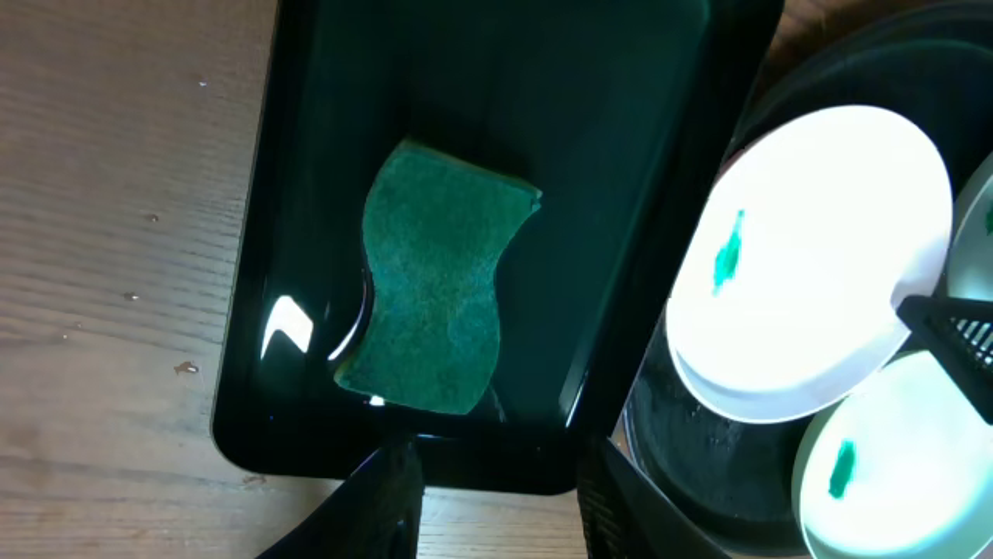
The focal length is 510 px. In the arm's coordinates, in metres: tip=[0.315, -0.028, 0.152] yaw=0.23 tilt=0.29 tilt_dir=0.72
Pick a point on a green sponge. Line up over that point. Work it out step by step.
Green sponge: at (436, 280)
Going straight down, the gripper lands at: (418, 263)
Offset right in the picture ~ 0.007 m
Offset up in the picture ~ -0.009 m
Picture right, in the arm's axes = (cos(yaw), sin(yaw)) = (cos(0.23), sin(0.23)) = (0.974, 0.228)
Picture up, in the arm's axes = (-sin(yaw), cos(yaw)) = (-0.228, 0.974)
Move = offset right * picture right + offset up * picture up = 0.007 * (0.974, 0.228) + (-0.009) * (-0.228, 0.974) = (0.009, -0.007) m
New position = tip + move = (0.315, -0.028) + (0.009, -0.007) = (0.324, -0.035) m
Length of the move = sqrt(0.009**2 + (-0.007)**2) = 0.011 m
Lined up already (within 0.02 m)? 0.011 < 0.02, so yes
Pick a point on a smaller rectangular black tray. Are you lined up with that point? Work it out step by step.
Smaller rectangular black tray: at (311, 188)
Going straight down, the gripper lands at: (418, 263)
Offset right in the picture ~ -0.044 m
Offset up in the picture ~ 0.030 m
Picture right, in the arm's axes = (cos(yaw), sin(yaw)) = (cos(0.23), sin(0.23)) = (0.974, 0.228)
Picture up, in the arm's axes = (-sin(yaw), cos(yaw)) = (-0.228, 0.974)
Move = offset right * picture right + offset up * picture up = -0.044 * (0.974, 0.228) + 0.030 * (-0.228, 0.974) = (-0.050, 0.019) m
New position = tip + move = (0.315, -0.028) + (-0.050, 0.019) = (0.265, -0.009) m
Length of the move = sqrt((-0.050)**2 + 0.019**2) = 0.053 m
Lined up (within 0.02 m)? 0.053 >= 0.02, so no
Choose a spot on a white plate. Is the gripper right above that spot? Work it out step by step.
White plate: at (823, 263)
Going straight down, the gripper lands at: (418, 263)
Offset right in the picture ~ 0.239 m
Offset up in the picture ~ -0.021 m
Picture right, in the arm's axes = (cos(yaw), sin(yaw)) = (cos(0.23), sin(0.23)) = (0.974, 0.228)
Picture up, in the arm's axes = (-sin(yaw), cos(yaw)) = (-0.228, 0.974)
Move = offset right * picture right + offset up * picture up = 0.239 * (0.974, 0.228) + (-0.021) * (-0.228, 0.974) = (0.238, 0.034) m
New position = tip + move = (0.315, -0.028) + (0.238, 0.034) = (0.553, 0.006) m
Length of the move = sqrt(0.238**2 + 0.034**2) = 0.240 m
Lined up (within 0.02 m)? 0.240 >= 0.02, so no
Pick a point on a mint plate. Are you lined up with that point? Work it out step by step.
Mint plate: at (868, 468)
Going straight down, the gripper lands at: (418, 263)
Offset right in the picture ~ 0.314 m
Offset up in the picture ~ -0.178 m
Picture right, in the arm's axes = (cos(yaw), sin(yaw)) = (cos(0.23), sin(0.23)) = (0.974, 0.228)
Picture up, in the arm's axes = (-sin(yaw), cos(yaw)) = (-0.228, 0.974)
Move = offset right * picture right + offset up * picture up = 0.314 * (0.974, 0.228) + (-0.178) * (-0.228, 0.974) = (0.346, -0.102) m
New position = tip + move = (0.315, -0.028) + (0.346, -0.102) = (0.661, -0.130) m
Length of the move = sqrt(0.346**2 + (-0.102)**2) = 0.361 m
Lined up (within 0.02 m)? 0.361 >= 0.02, so no
